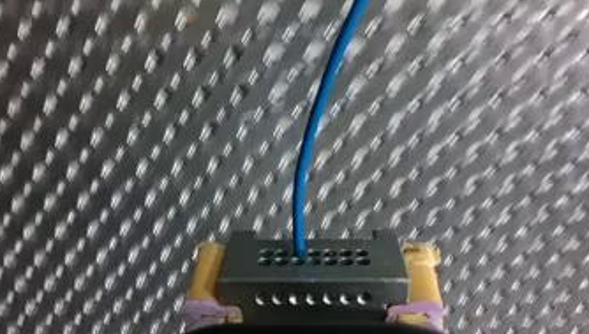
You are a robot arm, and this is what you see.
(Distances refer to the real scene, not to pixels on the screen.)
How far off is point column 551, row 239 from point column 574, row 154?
54 millimetres.
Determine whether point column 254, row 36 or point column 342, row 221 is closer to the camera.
Point column 254, row 36.
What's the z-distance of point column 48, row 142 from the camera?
296 millimetres.
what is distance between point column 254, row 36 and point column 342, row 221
115 millimetres.
